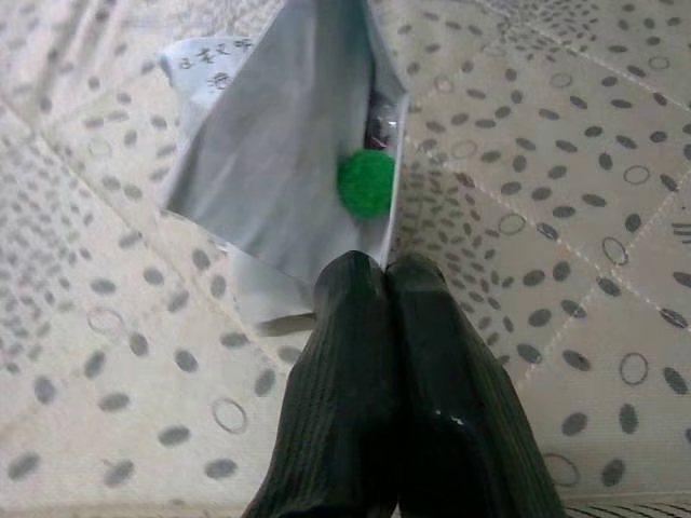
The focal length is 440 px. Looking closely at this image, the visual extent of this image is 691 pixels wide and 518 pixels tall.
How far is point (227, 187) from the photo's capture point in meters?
0.10

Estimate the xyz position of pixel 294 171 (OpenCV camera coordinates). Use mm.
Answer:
(-13, -21, 111)

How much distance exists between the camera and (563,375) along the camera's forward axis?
13.9 centimetres

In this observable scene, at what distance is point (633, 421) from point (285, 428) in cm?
12.3

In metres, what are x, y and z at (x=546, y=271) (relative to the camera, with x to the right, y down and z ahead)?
(0.072, 0.006, 0.156)

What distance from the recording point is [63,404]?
5.31 inches

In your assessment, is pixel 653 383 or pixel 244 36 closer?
pixel 653 383

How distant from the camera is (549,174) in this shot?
17.6 centimetres

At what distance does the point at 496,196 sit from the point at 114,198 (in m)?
0.15

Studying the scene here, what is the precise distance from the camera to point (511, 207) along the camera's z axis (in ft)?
0.55

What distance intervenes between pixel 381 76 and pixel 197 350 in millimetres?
103

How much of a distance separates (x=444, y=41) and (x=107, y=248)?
17.9 cm

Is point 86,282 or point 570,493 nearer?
point 570,493

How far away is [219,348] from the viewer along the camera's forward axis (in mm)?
143

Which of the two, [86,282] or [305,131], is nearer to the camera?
[305,131]

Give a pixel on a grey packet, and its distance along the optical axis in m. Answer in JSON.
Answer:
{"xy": [283, 162], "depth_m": 0.108}

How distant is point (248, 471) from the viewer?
0.13 meters

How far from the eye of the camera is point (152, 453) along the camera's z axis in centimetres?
12.8
